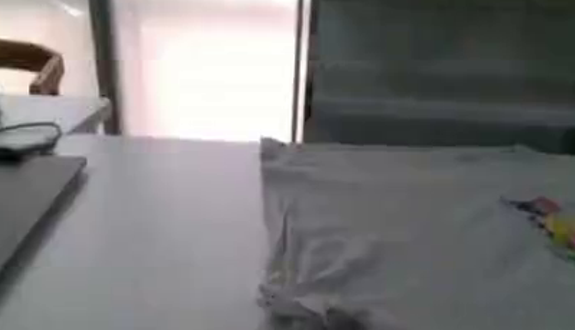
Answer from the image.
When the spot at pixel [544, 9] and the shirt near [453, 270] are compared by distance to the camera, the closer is the shirt near [453, 270].
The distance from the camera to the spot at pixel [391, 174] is 57.0 cm.
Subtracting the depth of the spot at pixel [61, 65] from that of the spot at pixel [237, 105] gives 31.6 cm.
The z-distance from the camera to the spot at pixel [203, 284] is 34.4 cm.
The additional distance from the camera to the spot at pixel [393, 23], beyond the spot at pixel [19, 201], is 104.3 cm.
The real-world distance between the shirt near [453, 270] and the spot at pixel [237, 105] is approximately 146.2 cm.
